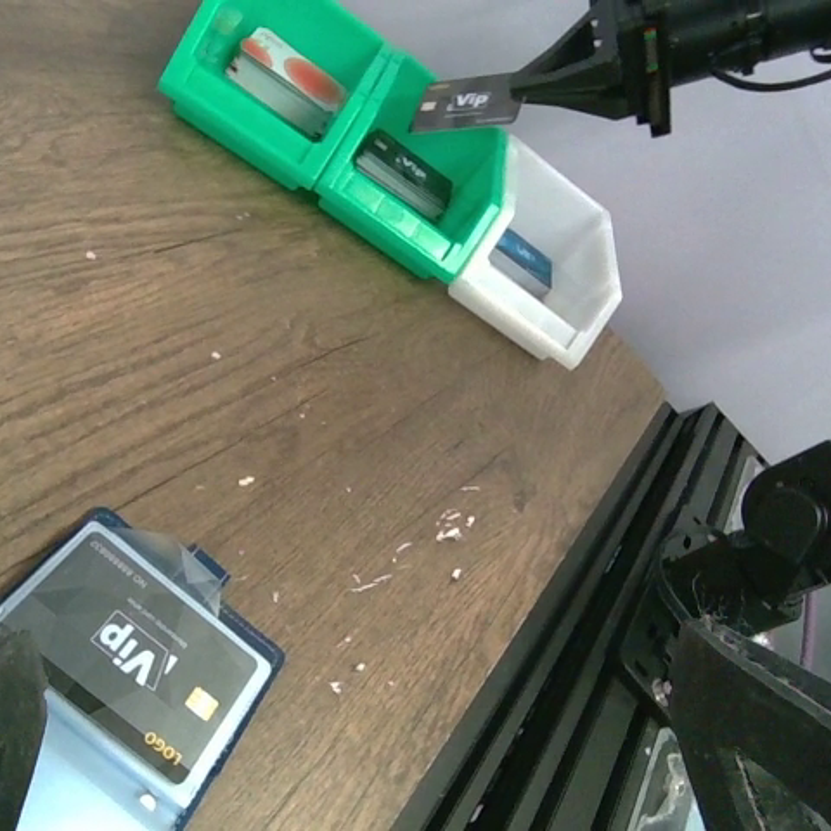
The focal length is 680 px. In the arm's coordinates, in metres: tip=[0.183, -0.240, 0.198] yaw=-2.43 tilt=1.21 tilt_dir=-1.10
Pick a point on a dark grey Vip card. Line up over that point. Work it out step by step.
Dark grey Vip card: at (130, 650)
Spot straight below the gripper: below the picture
Gap right in the picture ~ 0.006 m
Gap up in the picture ~ 0.064 m
Picture right, in the arm's axes = (cos(yaw), sin(yaw)) = (cos(-2.43), sin(-2.43)) = (-0.757, -0.653)
Picture up, in the arm's axes = (-sin(yaw), cos(yaw)) = (0.653, -0.757)
Move = gap right * picture right + gap up * picture up = 0.006 * (-0.757, -0.653) + 0.064 * (0.653, -0.757) = (0.037, -0.052) m
New position = tip + move = (0.183, -0.240) + (0.037, -0.052) = (0.220, -0.292) m
Length of the move = sqrt(0.037**2 + (-0.052)**2) = 0.064 m
Lined up before the move (within 0.02 m)? 0.064 >= 0.02, so no
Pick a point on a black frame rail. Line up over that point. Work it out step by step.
Black frame rail: at (554, 658)
Spot straight below the gripper: below the picture
Gap right in the picture ~ 0.247 m
Gap up in the picture ~ 0.112 m
Picture right, in the arm's axes = (cos(yaw), sin(yaw)) = (cos(-2.43), sin(-2.43)) = (-0.757, -0.653)
Picture up, in the arm's axes = (-sin(yaw), cos(yaw)) = (0.653, -0.757)
Move = gap right * picture right + gap up * picture up = 0.247 * (-0.757, -0.653) + 0.112 * (0.653, -0.757) = (-0.114, -0.246) m
New position = tip + move = (0.183, -0.240) + (-0.114, -0.246) = (0.069, -0.486) m
Length of the move = sqrt((-0.114)**2 + (-0.246)**2) = 0.271 m
Lined up before the move (within 0.02 m)? 0.271 >= 0.02, so no
